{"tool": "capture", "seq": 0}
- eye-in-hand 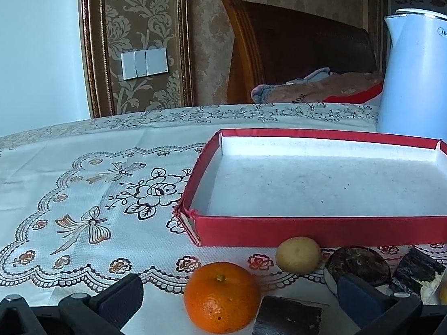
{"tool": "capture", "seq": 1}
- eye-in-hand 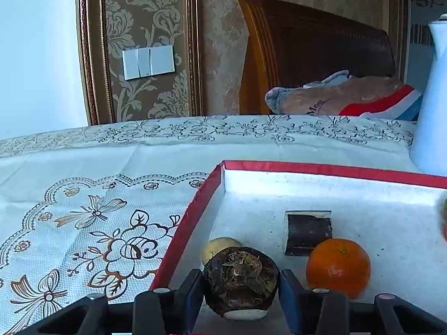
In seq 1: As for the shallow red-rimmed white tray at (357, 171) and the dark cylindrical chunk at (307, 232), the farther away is the shallow red-rimmed white tray.
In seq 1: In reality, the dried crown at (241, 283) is 3.8 centimetres wide.
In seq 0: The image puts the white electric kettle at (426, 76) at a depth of 37.6 centimetres.
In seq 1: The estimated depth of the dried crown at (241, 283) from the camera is 13.7 centimetres.
